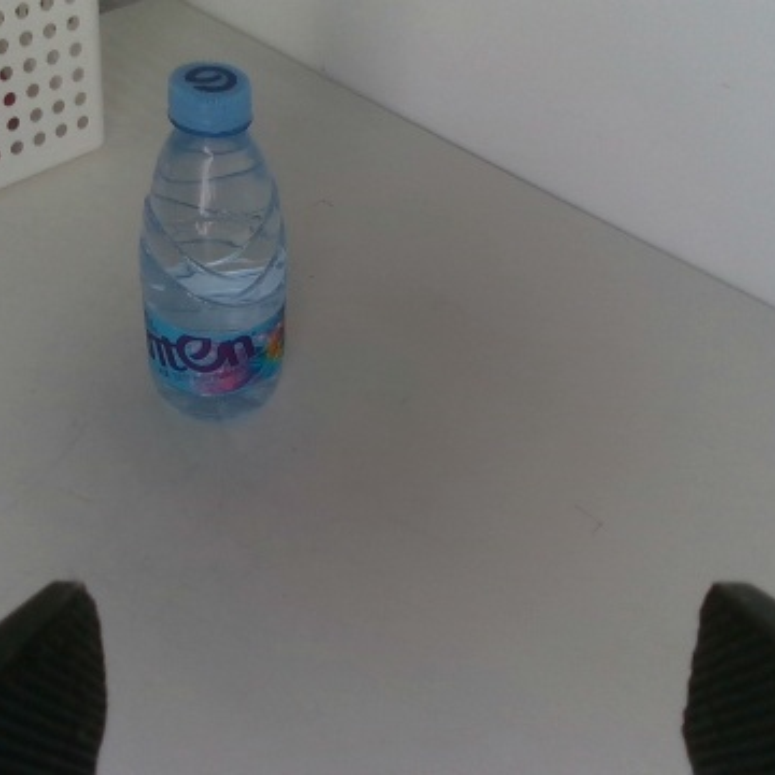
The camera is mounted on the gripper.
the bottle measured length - 0.160 metres
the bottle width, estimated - 0.062 metres
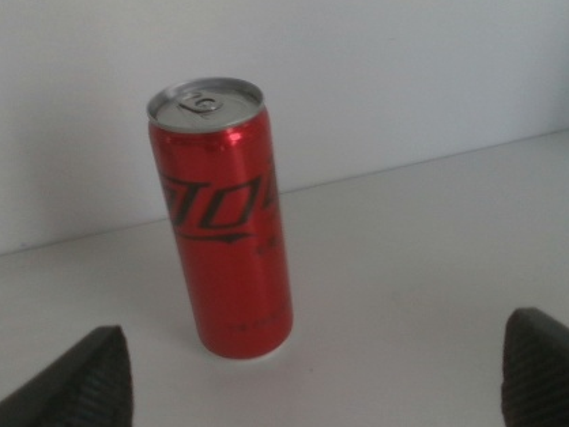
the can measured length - 0.153 metres
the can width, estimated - 0.052 metres
